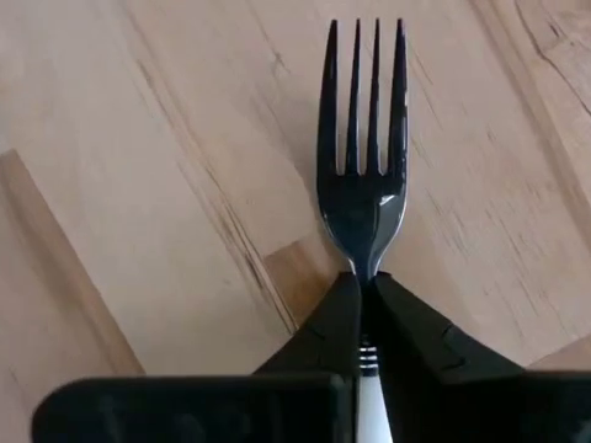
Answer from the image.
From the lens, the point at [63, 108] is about 8 cm away.
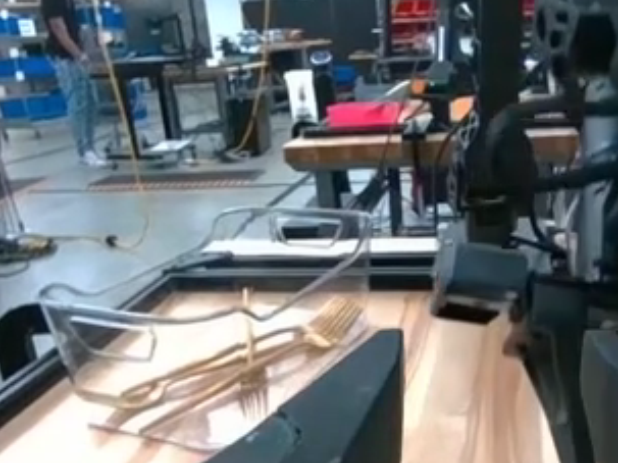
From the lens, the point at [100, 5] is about 544 cm away.
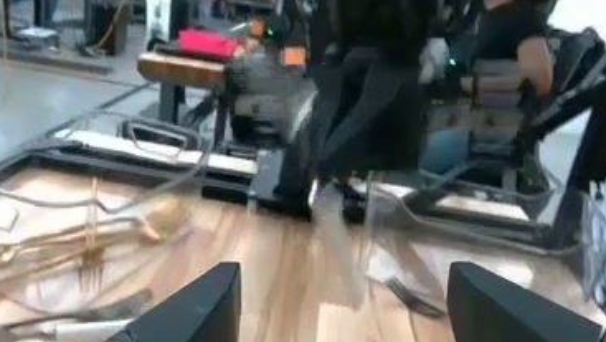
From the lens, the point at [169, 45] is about 187 cm away.
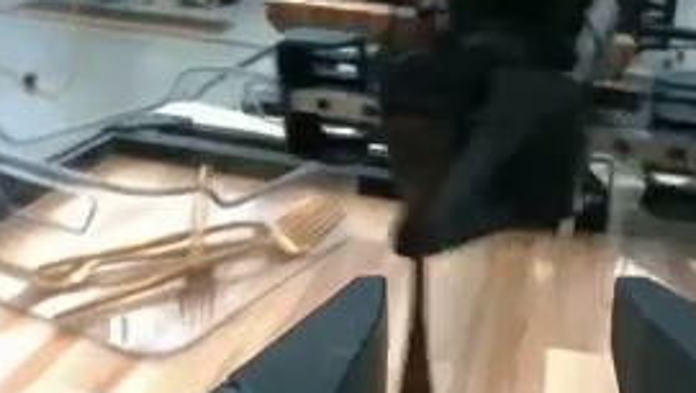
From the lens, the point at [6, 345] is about 49 cm away.
